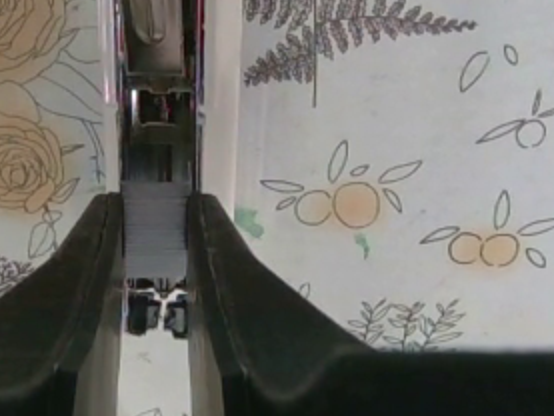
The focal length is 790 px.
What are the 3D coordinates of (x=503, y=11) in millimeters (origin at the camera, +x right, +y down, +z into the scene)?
(46, -41, 166)

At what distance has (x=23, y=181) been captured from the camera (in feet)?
0.606

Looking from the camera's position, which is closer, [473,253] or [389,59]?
[389,59]

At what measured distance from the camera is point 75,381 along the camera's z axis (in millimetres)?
64

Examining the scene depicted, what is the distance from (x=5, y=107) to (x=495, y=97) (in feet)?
0.359

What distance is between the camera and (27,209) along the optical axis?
189 millimetres

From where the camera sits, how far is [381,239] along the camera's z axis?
0.197 m

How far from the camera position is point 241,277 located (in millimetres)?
101

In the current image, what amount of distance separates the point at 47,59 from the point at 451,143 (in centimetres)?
9.2

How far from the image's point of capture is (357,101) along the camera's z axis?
176 mm

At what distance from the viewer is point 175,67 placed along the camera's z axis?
0.414 ft

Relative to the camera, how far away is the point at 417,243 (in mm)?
198

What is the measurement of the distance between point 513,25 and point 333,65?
38mm

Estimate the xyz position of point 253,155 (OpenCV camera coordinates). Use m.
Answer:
(-0.006, -0.012, 0.183)

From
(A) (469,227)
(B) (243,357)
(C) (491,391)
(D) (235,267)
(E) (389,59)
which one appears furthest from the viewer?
(A) (469,227)

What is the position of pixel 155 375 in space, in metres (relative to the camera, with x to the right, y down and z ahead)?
(-0.034, 0.045, 0.220)

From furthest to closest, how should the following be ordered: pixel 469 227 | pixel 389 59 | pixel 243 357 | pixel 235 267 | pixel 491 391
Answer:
1. pixel 469 227
2. pixel 389 59
3. pixel 235 267
4. pixel 243 357
5. pixel 491 391

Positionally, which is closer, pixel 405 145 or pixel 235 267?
pixel 235 267

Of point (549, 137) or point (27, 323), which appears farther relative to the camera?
point (549, 137)

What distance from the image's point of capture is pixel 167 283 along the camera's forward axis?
157mm

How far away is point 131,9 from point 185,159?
0.103ft

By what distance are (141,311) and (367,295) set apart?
0.068 meters
